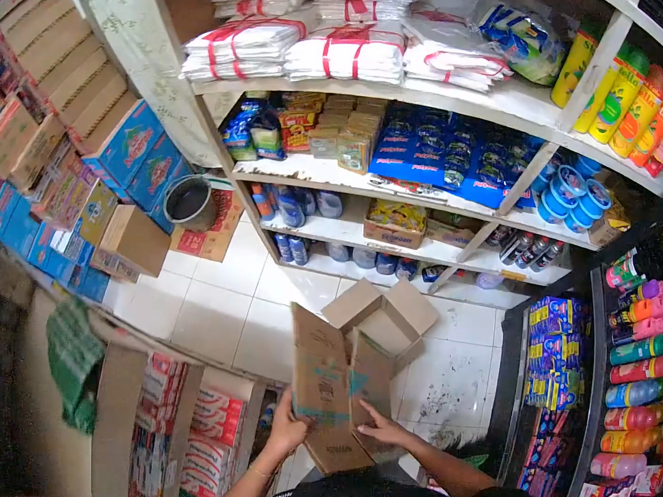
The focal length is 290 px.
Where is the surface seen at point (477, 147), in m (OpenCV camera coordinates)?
(0.406, -0.287, 0.698)

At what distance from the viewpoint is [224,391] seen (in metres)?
0.74

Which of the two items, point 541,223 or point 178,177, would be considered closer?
point 541,223

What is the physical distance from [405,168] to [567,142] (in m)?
0.43

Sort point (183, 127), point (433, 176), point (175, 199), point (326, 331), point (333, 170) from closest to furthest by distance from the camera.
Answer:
point (326, 331) → point (433, 176) → point (333, 170) → point (183, 127) → point (175, 199)

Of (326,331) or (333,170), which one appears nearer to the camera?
(326,331)

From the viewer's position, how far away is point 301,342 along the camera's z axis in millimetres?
528

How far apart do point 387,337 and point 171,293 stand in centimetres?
148.7

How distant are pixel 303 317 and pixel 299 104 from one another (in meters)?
0.56

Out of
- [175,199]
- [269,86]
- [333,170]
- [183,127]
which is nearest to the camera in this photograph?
[269,86]

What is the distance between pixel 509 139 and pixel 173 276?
6.413 feet

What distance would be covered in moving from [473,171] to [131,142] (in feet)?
5.07

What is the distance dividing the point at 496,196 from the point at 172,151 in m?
1.72

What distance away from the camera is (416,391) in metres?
1.16

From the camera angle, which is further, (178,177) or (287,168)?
(178,177)

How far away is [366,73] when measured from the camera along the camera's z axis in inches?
17.03

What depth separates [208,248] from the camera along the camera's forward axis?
160.9 cm

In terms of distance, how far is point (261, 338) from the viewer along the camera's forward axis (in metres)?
1.38

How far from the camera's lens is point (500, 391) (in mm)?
1061

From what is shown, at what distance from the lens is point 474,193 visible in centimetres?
68.6

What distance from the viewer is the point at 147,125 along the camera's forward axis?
1.23 m

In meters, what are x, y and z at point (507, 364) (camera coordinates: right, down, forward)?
(0.811, 0.538, 1.070)

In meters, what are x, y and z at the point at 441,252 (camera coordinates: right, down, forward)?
(0.402, 0.015, 1.000)
